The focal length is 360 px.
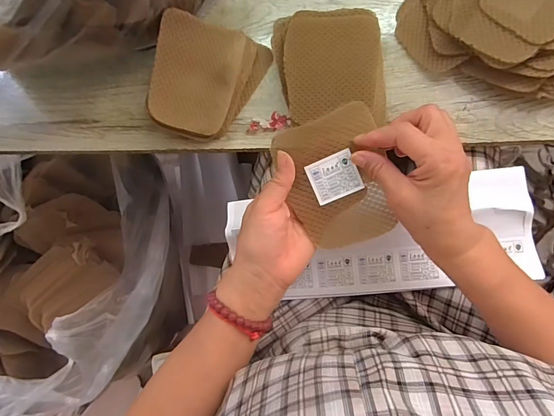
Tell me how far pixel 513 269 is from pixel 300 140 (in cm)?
21.2

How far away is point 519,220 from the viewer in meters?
0.377

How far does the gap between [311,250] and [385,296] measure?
0.443ft

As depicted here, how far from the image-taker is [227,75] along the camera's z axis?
0.403 m

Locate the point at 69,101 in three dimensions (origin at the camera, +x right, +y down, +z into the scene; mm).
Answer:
(-267, -136, 477)

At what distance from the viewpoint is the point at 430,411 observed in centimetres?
21.6

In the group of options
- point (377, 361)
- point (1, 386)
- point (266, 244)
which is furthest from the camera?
point (1, 386)

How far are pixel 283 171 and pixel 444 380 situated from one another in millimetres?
200

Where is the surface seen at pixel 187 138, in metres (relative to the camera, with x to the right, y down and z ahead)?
(-0.103, -0.080, 0.427)

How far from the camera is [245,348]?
1.093 feet

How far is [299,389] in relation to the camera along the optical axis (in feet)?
0.786

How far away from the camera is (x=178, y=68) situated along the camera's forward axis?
404 mm

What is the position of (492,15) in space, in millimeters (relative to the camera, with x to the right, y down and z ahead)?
(214, -191, 353)

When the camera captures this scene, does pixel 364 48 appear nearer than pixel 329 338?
No

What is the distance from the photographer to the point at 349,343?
0.333 meters

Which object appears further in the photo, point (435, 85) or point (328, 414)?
point (435, 85)

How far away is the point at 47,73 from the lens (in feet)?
1.563

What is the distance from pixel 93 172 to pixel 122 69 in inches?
11.68

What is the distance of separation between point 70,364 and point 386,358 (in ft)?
1.820

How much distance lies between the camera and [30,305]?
59.7cm

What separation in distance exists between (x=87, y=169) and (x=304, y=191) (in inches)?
20.29

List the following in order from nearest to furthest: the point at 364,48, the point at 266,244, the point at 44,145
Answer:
the point at 266,244 < the point at 364,48 < the point at 44,145

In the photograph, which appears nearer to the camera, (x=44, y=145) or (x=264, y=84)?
(x=264, y=84)
